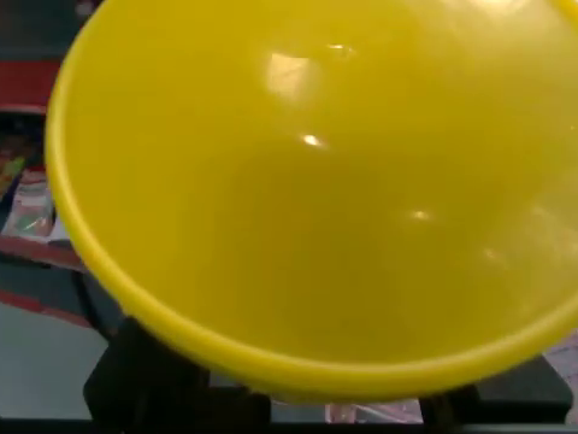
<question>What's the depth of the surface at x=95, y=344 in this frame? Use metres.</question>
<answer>about 1.134 m</answer>
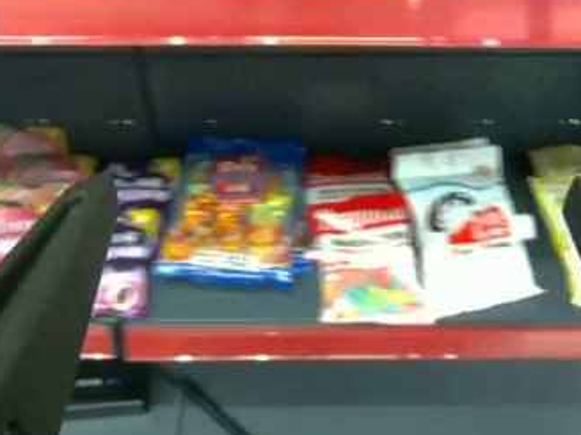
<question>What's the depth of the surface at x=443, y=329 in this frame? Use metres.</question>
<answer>about 0.658 m</answer>
